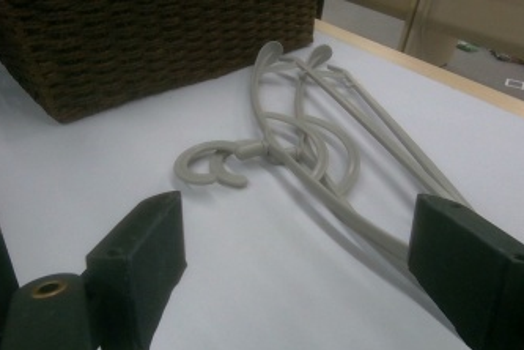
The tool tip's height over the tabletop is 12 centimeters.
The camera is 20 centimeters above the tabletop.
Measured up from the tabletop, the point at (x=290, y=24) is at 4 centimeters.
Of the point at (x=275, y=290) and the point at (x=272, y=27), the point at (x=275, y=290) is lower.
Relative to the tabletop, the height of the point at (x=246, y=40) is 3 centimeters.
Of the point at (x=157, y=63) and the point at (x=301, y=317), the point at (x=157, y=63) is higher.
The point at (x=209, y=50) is 3 centimeters above the tabletop.
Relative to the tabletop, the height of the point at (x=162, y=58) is 4 centimeters.
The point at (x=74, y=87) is 3 centimeters above the tabletop.
